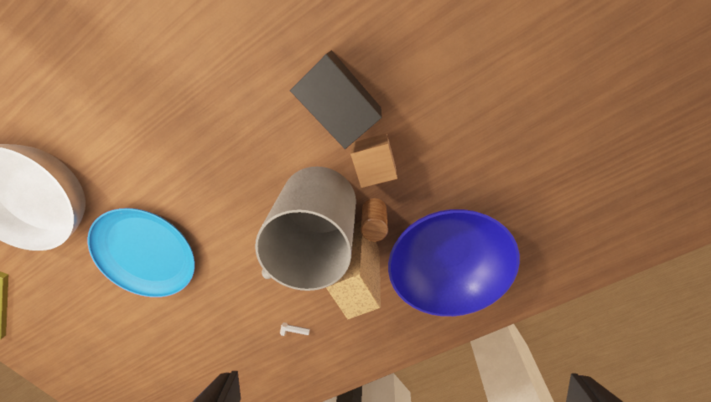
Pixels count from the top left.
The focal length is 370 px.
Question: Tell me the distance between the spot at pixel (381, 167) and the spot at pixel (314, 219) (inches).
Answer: around 4.7 in

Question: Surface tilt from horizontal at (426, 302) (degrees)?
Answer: around 64°

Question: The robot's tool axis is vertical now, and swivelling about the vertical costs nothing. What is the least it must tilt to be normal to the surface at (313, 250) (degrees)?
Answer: around 90°

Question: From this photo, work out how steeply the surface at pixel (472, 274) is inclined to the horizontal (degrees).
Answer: around 38°

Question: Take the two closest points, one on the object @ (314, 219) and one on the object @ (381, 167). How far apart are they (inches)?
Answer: around 0.7 in

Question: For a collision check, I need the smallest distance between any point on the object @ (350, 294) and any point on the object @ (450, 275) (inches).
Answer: around 0.4 in

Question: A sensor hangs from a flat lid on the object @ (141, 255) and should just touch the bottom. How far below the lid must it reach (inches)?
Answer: around 0.4 in

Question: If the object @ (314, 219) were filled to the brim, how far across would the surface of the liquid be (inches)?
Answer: around 3.4 in

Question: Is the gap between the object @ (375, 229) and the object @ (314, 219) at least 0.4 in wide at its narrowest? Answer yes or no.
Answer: no

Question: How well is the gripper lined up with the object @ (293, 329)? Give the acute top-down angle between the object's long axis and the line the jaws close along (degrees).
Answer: around 13°

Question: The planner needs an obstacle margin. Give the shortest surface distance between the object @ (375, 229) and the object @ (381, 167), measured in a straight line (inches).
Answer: around 1.3 in

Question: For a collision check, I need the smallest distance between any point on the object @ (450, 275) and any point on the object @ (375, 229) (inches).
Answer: around 0.6 in

